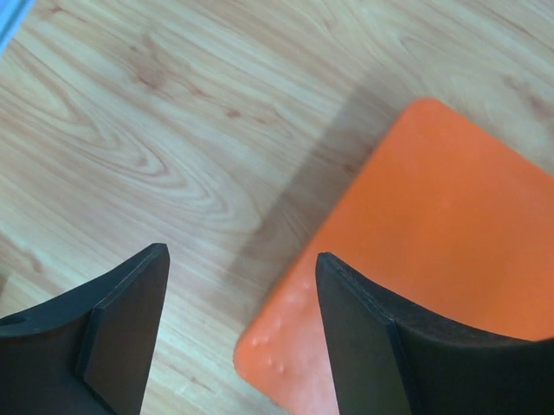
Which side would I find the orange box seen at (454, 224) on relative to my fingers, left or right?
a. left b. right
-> b.
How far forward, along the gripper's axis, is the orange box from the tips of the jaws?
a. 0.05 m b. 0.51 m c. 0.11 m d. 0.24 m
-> a.
